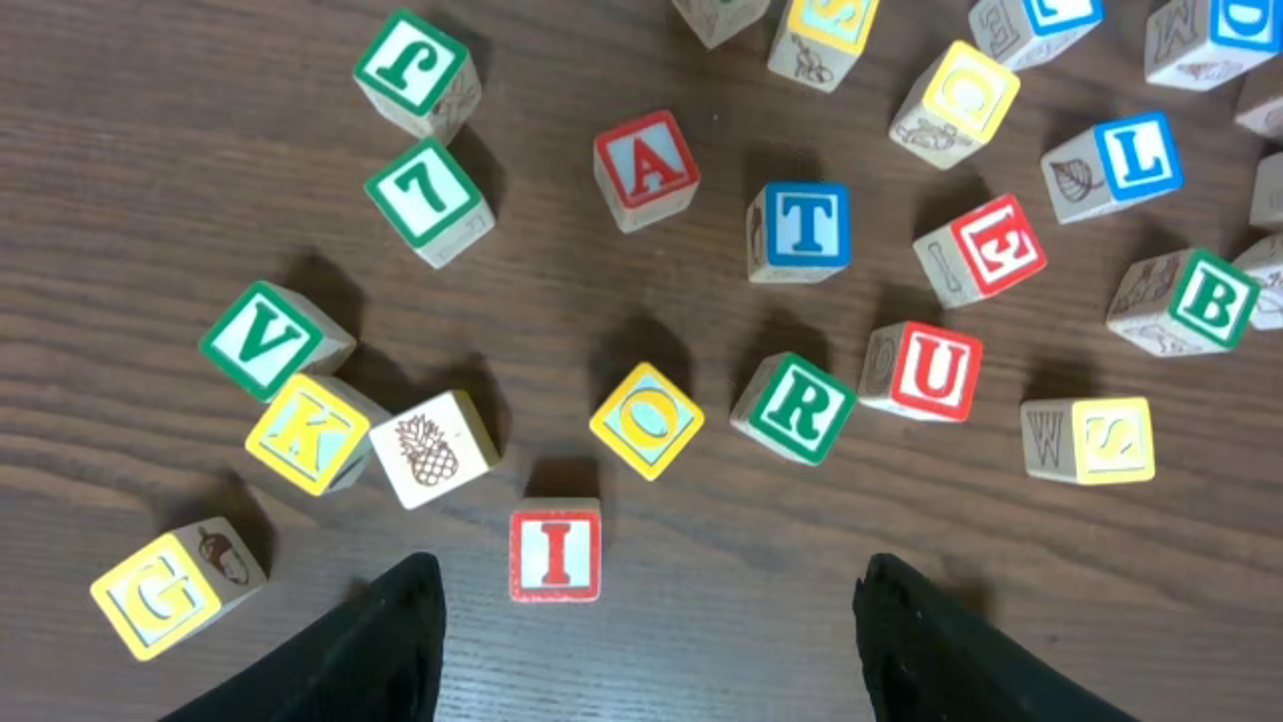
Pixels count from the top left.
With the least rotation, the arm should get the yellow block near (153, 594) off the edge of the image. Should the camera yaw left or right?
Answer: Right
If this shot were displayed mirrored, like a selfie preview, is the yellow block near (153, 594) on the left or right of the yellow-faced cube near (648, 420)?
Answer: Right
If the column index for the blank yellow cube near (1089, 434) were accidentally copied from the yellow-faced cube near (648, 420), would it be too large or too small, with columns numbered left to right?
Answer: Too small
